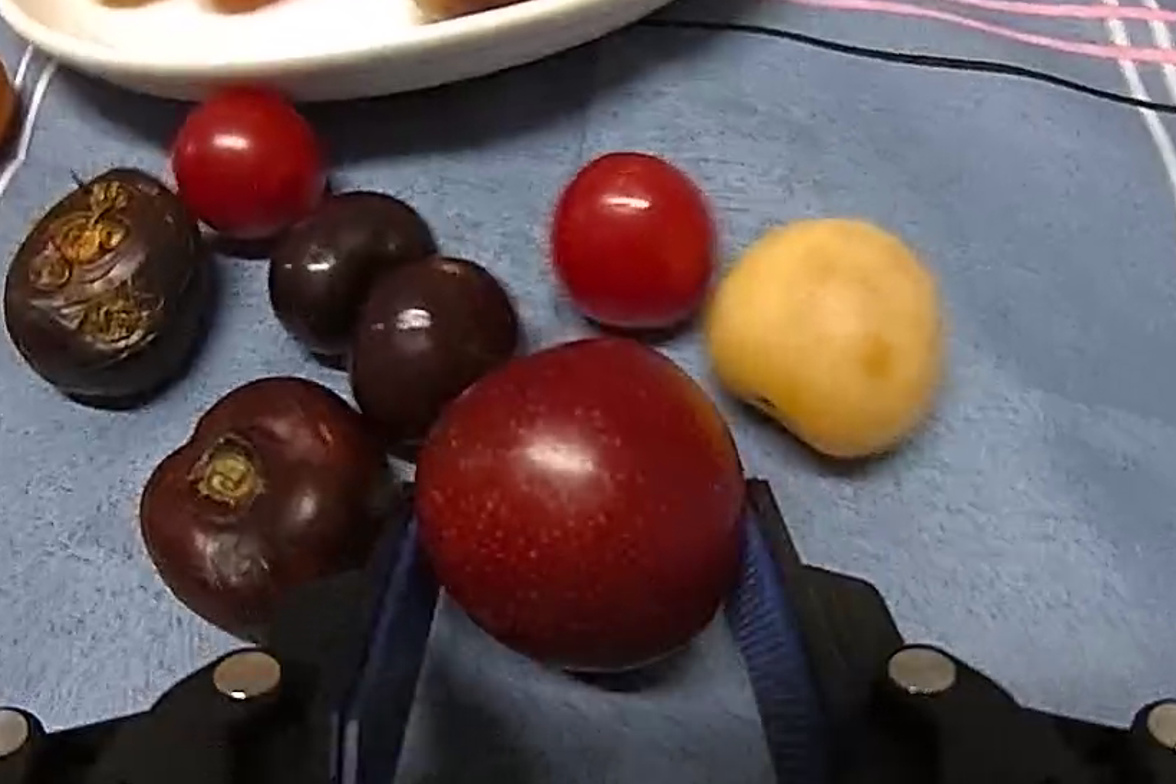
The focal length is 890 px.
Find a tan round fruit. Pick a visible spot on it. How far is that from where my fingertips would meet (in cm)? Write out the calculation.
Where the fingertips would meet: at (595, 526), depth ~ 12.9 cm
Tan round fruit: at (827, 320), depth ~ 12.7 cm
Ahead = object depth - fingertip depth = 12.7 - 12.9 = -0.2 cm
Right of the fingertips ~ 3.4 cm
Down from the fingertips ~ -3.1 cm
Distance = sqrt(ahead**2 + right**2 + down**2) = sqrt((-0.2)**2 + 3.4**2 + (-3.1)**2) = 4.6 cm
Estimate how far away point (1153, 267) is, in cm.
16.4
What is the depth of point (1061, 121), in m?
0.189
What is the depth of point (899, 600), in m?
0.127
